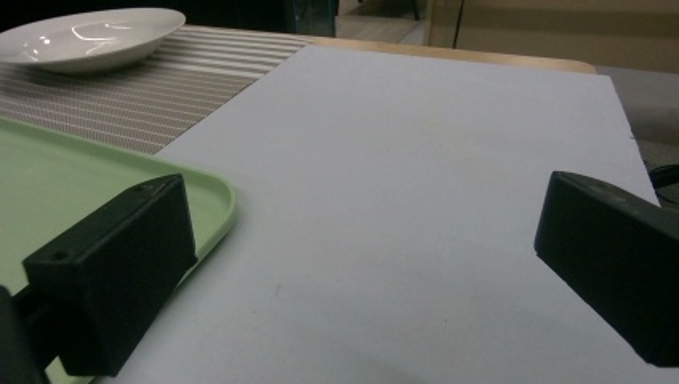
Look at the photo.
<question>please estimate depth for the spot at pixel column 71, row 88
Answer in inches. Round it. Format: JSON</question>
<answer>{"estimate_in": 15}</answer>
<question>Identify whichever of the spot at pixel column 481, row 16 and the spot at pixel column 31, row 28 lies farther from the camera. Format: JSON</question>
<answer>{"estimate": "spot at pixel column 481, row 16"}</answer>
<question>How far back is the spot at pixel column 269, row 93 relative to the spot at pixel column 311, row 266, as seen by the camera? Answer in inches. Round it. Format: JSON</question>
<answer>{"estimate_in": 6}</answer>
